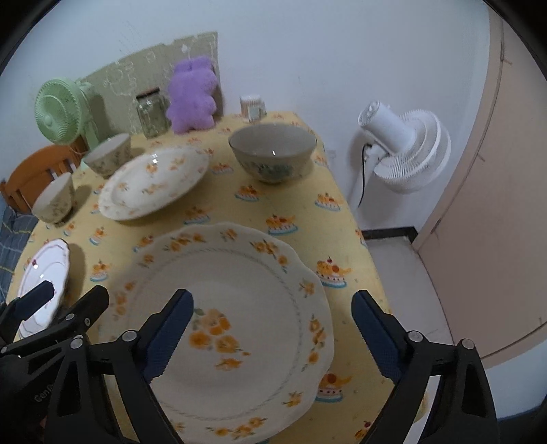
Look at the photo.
Who's closer to the camera, the spot at (x=105, y=171) or the scalloped plate at (x=239, y=307)? Answer: The scalloped plate at (x=239, y=307).
What's the distance to the spot at (x=159, y=106) from the camera position? Round it. Answer: 17 in.
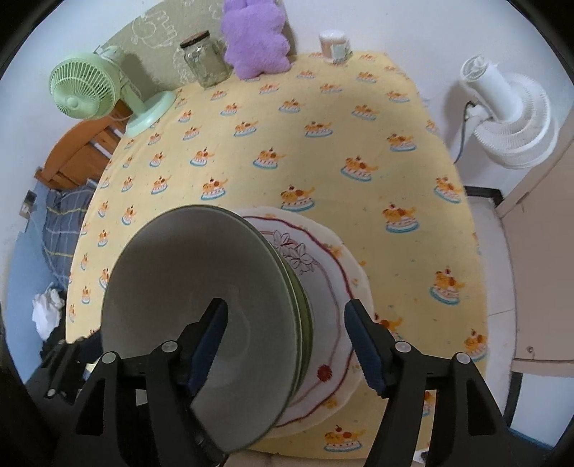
Who's closer to the camera, the flowered plate at (x=323, y=287) or the spot at (x=433, y=270)? Answer: The flowered plate at (x=323, y=287).
What's the distance to the spot at (x=324, y=187) from the camera position? Round it. Answer: 10 in.
